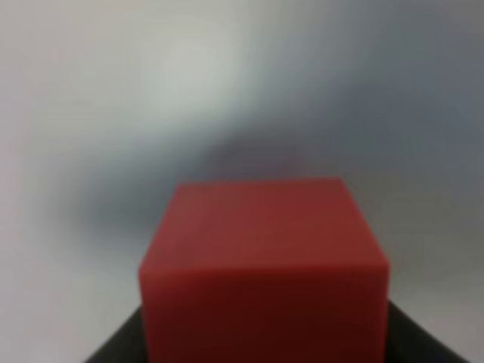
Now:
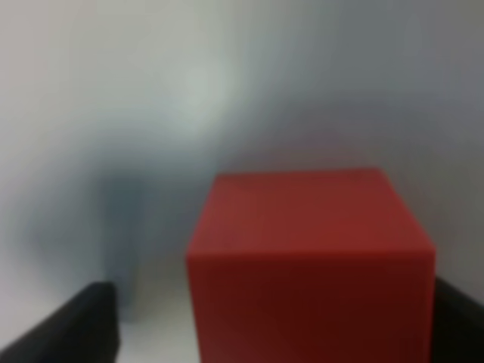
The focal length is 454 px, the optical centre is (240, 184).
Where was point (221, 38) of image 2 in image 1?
out of view
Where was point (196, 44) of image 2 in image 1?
out of view
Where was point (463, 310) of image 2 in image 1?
on the gripper
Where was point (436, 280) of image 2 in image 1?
on the gripper
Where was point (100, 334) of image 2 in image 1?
on the gripper
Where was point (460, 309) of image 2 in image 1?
on the gripper
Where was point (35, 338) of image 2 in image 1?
on the gripper
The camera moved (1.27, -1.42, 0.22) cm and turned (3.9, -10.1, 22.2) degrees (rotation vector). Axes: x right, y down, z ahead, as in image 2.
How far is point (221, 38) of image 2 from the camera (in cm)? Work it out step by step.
In image 1: out of view, so can't triangulate
Estimated depth ≈ 10.7 cm
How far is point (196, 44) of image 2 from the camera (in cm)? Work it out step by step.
In image 1: out of view, so can't triangulate
Estimated depth ≈ 10.9 cm
